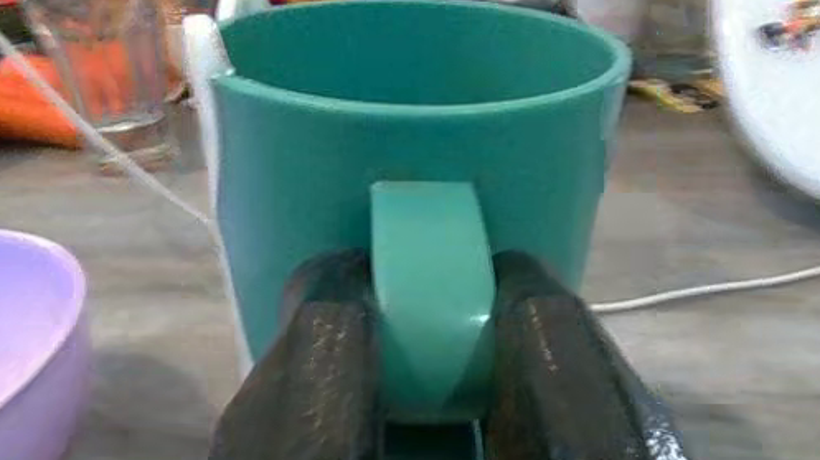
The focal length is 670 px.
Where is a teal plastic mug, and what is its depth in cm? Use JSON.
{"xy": [419, 190], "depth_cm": 9.4}
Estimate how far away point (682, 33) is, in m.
0.525
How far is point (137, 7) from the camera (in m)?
0.416
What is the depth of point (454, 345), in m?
0.076
